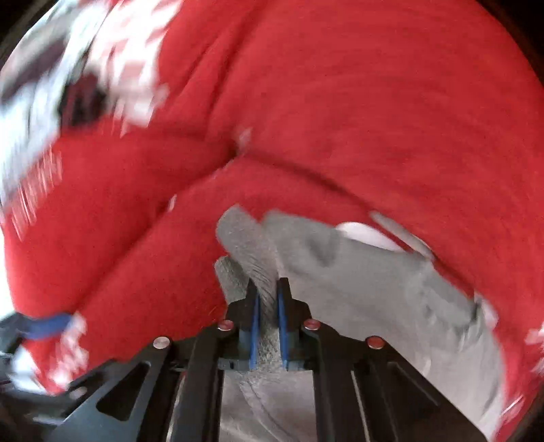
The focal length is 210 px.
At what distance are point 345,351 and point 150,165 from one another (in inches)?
10.96

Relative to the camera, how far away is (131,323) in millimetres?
145

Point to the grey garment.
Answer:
(374, 305)

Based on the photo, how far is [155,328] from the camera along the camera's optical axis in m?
0.14

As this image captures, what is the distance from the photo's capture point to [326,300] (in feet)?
0.49

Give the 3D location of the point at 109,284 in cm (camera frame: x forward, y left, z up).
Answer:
(16.5, 16.5, -5.5)

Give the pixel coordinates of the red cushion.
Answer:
(339, 119)

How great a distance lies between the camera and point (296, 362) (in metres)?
0.07

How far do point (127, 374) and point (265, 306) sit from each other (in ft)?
0.25

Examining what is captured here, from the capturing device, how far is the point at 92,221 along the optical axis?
0.19 meters

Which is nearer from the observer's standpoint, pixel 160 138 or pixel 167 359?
pixel 167 359

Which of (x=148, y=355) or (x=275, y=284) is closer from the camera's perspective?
(x=148, y=355)

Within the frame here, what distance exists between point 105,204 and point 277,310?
0.24m

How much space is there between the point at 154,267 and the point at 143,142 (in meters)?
0.18

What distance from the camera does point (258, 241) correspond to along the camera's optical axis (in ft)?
0.45

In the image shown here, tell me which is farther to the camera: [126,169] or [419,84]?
[126,169]

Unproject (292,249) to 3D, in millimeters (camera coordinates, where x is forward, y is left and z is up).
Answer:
(169, -20, -16)

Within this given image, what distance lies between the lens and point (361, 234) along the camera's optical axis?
7.14 inches

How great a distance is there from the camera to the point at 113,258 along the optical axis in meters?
0.19
